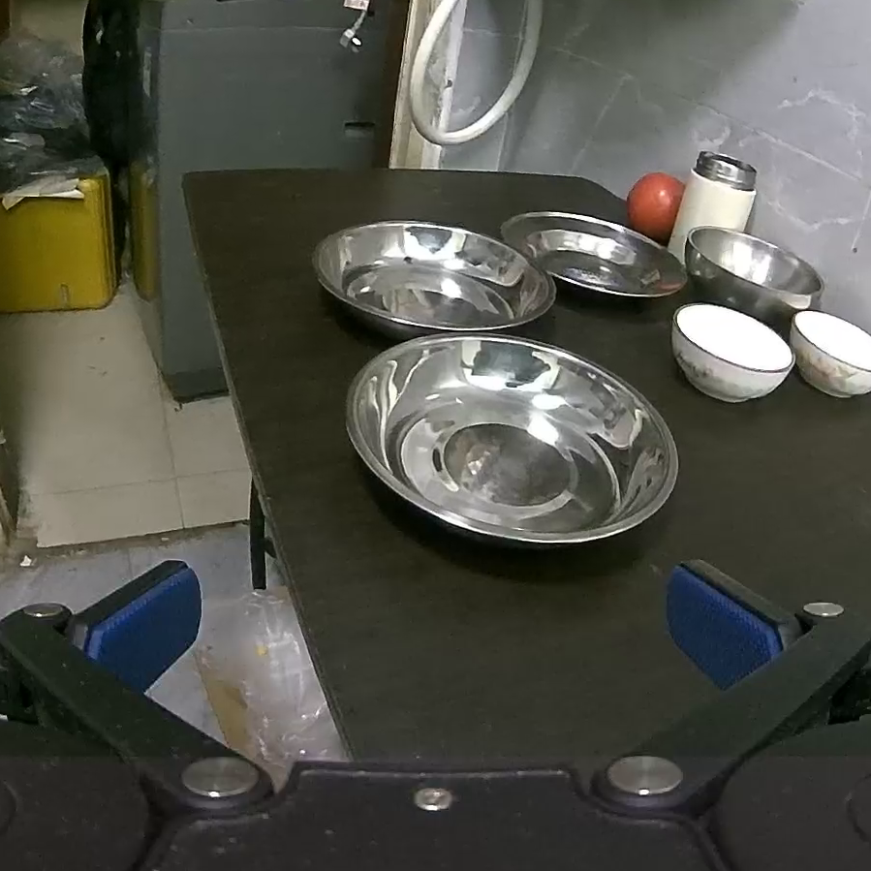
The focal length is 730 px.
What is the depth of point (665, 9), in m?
0.70
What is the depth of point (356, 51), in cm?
123.2
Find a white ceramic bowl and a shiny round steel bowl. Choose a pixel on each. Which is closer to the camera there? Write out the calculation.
White ceramic bowl: pixel (729, 353), depth ~ 47.9 cm
Shiny round steel bowl: pixel (519, 441), depth ~ 39.2 cm
Depths: 39.2 < 47.9
Closer to the camera: shiny round steel bowl
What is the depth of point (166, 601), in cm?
12.4
